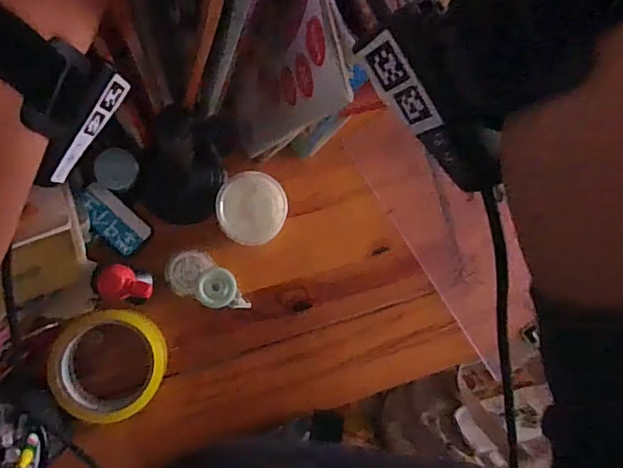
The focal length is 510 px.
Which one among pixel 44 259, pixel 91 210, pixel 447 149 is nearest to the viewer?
pixel 447 149

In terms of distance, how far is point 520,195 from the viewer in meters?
0.164

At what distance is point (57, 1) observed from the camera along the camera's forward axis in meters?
0.192

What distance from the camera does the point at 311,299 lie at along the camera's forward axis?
53.6 cm

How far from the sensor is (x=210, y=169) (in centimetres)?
51.0

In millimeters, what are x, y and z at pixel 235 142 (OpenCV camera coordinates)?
(-77, -92, 518)

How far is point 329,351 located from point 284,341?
51 mm

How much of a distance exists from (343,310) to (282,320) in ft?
0.221

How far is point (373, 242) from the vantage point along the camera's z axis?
0.551 meters

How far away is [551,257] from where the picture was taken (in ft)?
0.547

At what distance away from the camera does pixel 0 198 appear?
19.7 centimetres

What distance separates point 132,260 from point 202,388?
14.5 cm

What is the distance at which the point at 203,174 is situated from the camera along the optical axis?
508mm

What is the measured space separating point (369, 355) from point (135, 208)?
0.288 meters

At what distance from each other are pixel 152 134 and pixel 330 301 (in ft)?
0.813

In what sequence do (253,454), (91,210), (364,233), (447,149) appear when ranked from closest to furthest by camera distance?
(447,149) < (253,454) < (91,210) < (364,233)

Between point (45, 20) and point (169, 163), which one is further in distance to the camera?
point (169, 163)

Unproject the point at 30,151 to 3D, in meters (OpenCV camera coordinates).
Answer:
(-0.114, -0.033, 0.205)

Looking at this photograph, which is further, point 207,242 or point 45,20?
point 207,242

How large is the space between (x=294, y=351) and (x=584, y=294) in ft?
1.313

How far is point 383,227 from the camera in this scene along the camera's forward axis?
55.0cm

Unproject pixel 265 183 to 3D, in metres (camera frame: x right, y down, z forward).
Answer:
(-0.043, -0.048, 0.480)

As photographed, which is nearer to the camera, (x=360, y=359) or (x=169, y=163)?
(x=169, y=163)
